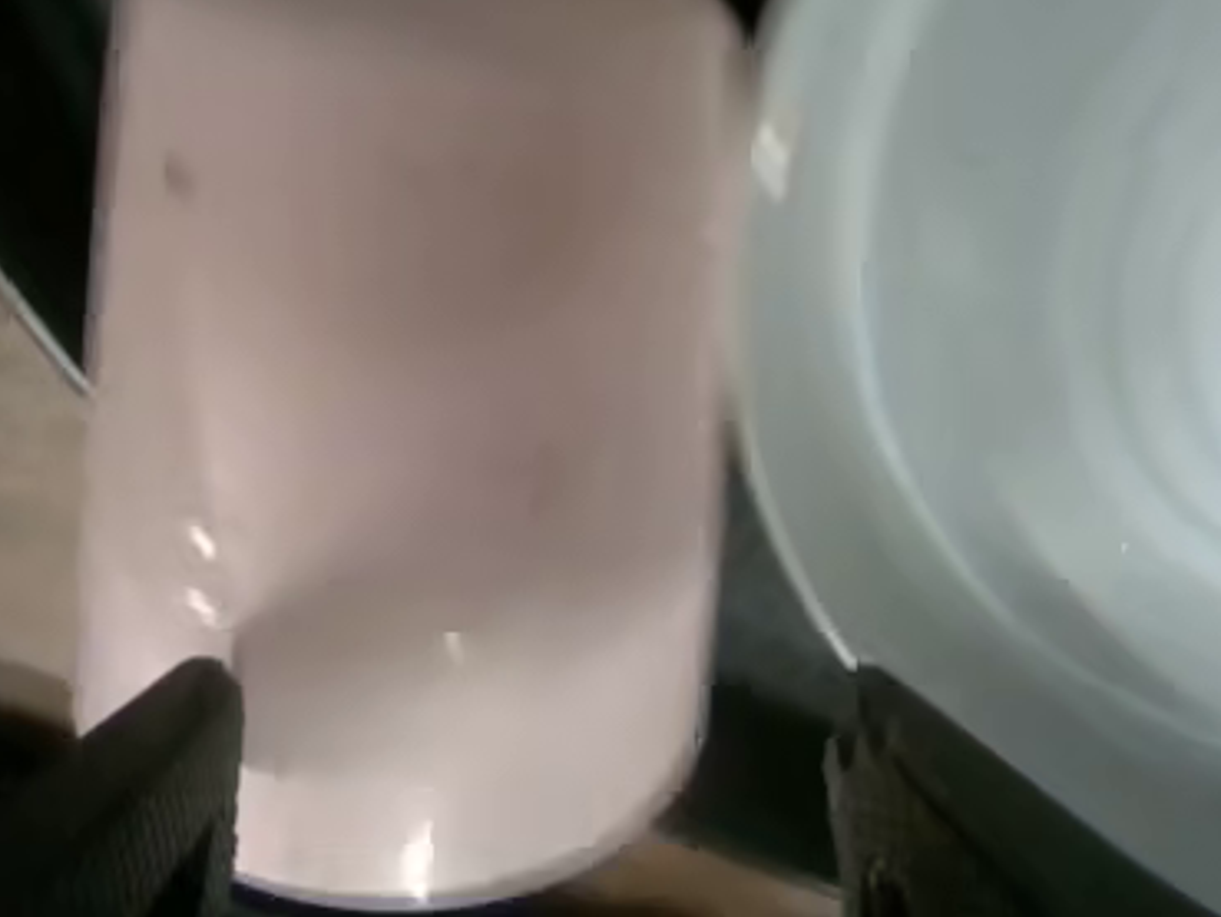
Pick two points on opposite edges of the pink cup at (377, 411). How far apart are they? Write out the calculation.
True size ≈ 5.9 cm
Edges: (95, 394), (716, 432)
Size in pixels = √((716 - 95)² + (432 - 394)²) = 622 px
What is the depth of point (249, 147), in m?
0.09
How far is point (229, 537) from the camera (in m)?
0.10
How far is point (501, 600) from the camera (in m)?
0.10
